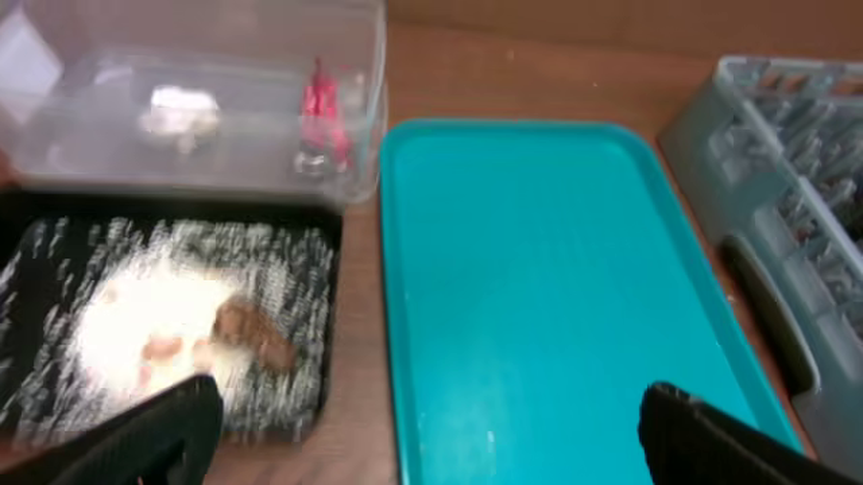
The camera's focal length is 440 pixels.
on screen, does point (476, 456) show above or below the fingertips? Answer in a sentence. In the 2D image, point (476, 456) is below the fingertips.
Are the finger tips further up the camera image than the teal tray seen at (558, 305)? No.
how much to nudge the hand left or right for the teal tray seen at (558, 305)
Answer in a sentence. Lining my fingers up with the teal tray seen at (558, 305) takes a sideways move of 10.9 cm to the right.
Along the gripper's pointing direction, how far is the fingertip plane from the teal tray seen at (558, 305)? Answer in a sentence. The gripper's remaining advance to be level with the teal tray seen at (558, 305) is 24.9 cm.
